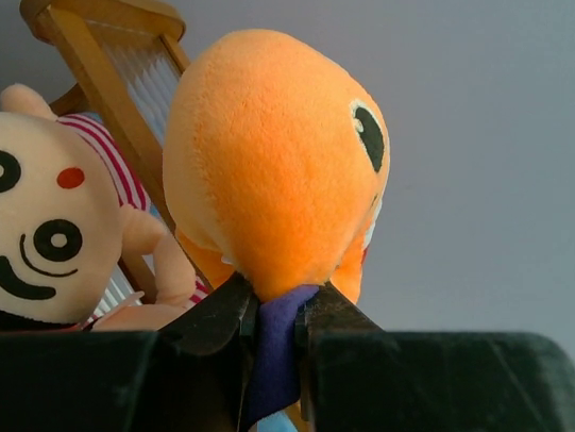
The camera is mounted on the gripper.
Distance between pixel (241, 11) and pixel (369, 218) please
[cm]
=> ~23.3 centimeters.
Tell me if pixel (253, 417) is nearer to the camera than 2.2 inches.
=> No.
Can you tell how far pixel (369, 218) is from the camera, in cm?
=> ~13.1 centimeters.
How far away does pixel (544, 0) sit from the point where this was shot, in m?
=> ~0.284 meters.
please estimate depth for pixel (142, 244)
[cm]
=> ~27.6 centimeters.
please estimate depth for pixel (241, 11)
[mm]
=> ~300 millimeters.
